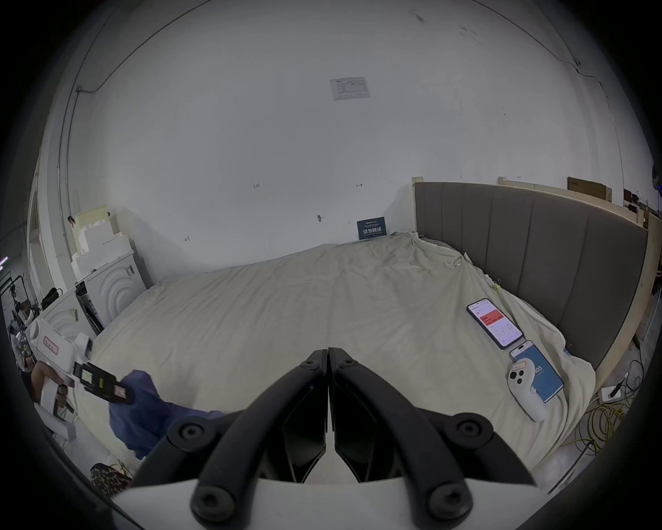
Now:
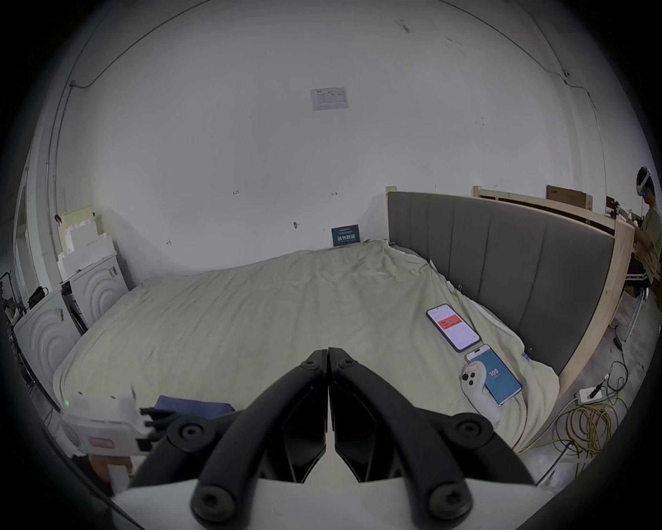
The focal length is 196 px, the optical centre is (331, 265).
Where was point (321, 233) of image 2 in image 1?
[347, 226]
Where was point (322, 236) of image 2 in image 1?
[348, 229]
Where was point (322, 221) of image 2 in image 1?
[347, 214]
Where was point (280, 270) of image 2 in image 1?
[305, 264]
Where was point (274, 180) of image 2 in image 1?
[296, 172]
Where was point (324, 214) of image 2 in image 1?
[349, 206]
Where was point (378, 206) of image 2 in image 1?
[405, 198]
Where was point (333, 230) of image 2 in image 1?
[359, 223]
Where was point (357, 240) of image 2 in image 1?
[383, 233]
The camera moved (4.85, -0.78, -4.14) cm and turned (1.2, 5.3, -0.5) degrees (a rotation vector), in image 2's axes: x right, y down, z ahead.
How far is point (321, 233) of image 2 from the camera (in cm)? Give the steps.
Same point in image 1: (347, 226)
Lens distortion: small
Without the rotation = (347, 226) rotated by (-1.2, -5.3, 0.5) degrees = (329, 230)
Shift in x = 329 - 321 = 8 px, too small to triangulate
Depth by eye ≈ 123.6 cm
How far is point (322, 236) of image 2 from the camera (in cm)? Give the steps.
Same point in image 1: (348, 229)
Lens distortion: small
Without the rotation = (348, 229) rotated by (-1.2, -5.3, 0.5) degrees = (330, 233)
Shift in x = 330 - 322 = 8 px, too small to triangulate
Depth by eye ≈ 124.3 cm
